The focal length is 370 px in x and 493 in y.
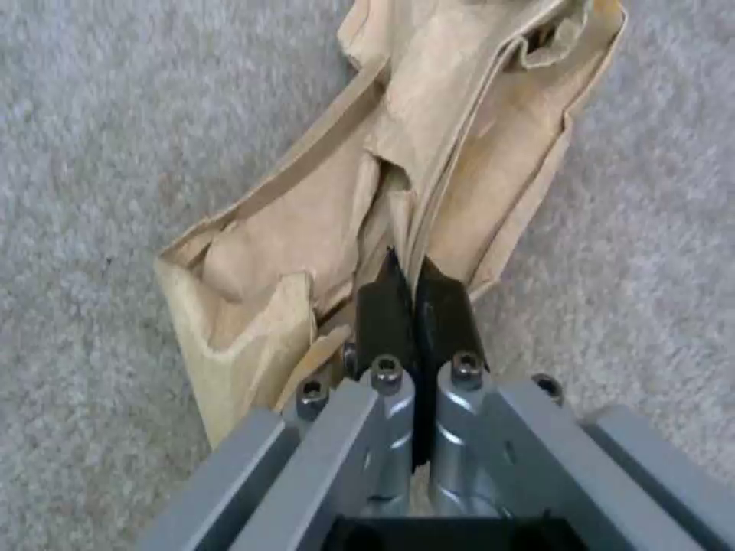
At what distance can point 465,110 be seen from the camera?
0.432 ft

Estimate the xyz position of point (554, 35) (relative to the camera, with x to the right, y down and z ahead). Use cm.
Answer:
(7.7, -7.4, 15.4)

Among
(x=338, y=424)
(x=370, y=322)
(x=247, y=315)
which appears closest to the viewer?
(x=338, y=424)

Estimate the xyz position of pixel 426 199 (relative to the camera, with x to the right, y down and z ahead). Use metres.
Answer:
(0.020, -0.020, 0.130)

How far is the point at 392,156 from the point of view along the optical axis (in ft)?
0.455

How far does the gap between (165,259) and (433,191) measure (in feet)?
0.339

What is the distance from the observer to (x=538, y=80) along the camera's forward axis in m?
0.161

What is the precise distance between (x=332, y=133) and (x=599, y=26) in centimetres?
12.4

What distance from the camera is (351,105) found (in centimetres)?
15.0

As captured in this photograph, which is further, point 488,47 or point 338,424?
point 488,47

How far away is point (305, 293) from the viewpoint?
13.4 centimetres

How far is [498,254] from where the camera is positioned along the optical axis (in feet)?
0.507

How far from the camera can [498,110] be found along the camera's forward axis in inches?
6.18

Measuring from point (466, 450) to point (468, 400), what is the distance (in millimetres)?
11

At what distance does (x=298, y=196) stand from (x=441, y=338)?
0.076 m

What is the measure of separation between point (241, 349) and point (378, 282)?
0.162ft

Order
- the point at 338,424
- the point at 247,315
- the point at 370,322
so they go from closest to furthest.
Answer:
the point at 338,424 → the point at 370,322 → the point at 247,315

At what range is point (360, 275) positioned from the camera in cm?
14.6

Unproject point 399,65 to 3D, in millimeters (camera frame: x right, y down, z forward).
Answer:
(12, -60, 142)

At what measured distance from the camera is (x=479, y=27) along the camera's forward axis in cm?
14.2

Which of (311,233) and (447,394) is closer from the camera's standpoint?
(447,394)

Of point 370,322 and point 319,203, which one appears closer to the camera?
point 370,322

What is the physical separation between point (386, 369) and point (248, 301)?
0.065 m
